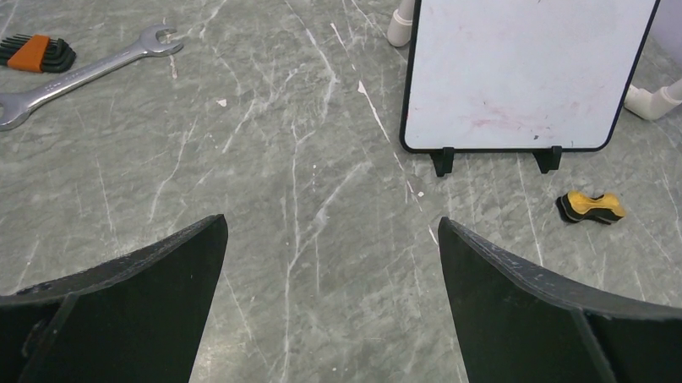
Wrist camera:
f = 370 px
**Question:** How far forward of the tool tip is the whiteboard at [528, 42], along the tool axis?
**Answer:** Still 11.8 inches.

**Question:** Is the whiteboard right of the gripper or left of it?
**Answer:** Right, that's it.

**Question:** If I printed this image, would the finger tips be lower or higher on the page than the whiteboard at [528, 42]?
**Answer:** The finger tips are lower in the image.

